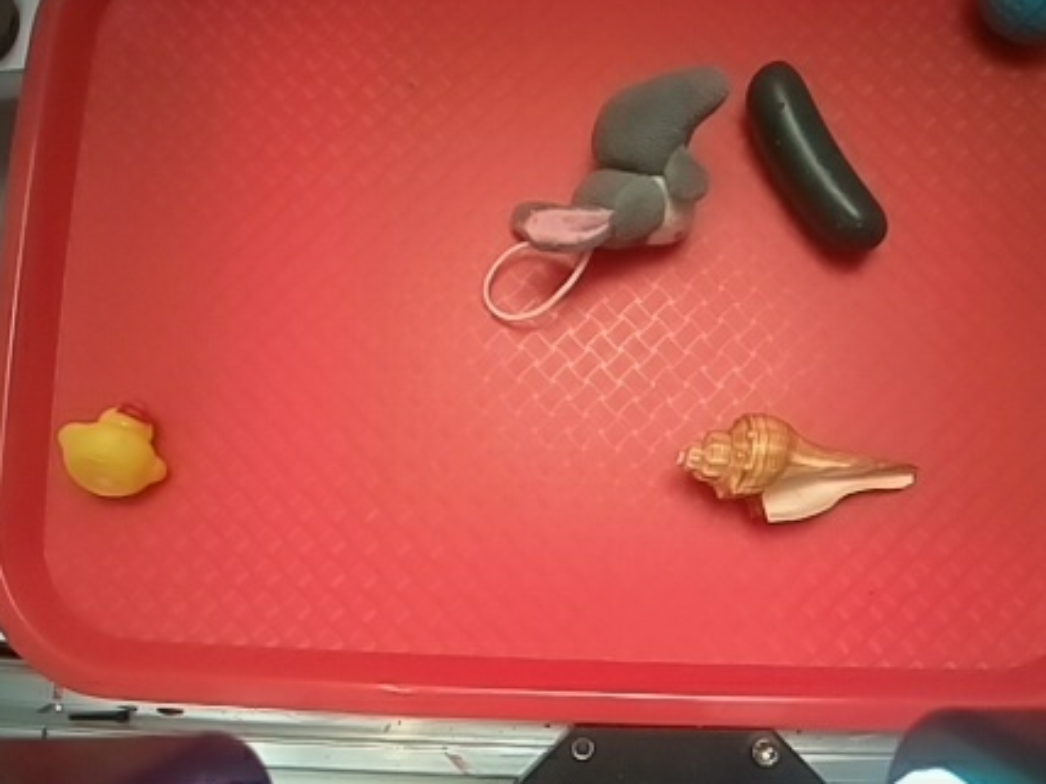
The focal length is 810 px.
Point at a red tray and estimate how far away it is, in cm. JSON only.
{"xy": [301, 584], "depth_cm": 29.6}
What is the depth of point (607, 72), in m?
0.309
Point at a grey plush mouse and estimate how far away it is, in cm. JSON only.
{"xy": [634, 174], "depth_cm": 27.7}
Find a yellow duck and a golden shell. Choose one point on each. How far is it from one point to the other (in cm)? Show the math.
Yellow duck: pixel (113, 455), depth ≈ 28.5 cm
Golden shell: pixel (785, 465), depth ≈ 28.0 cm
Gap across the image ≈ 23.9 cm
Depth gap = 28.5 - 28.0 = 0.5 cm
Total distance = √(gap across the image² + depth gap²) = √(23.9² + 0.5²) = 23.9 cm
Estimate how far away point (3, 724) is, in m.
0.306
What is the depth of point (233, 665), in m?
0.287
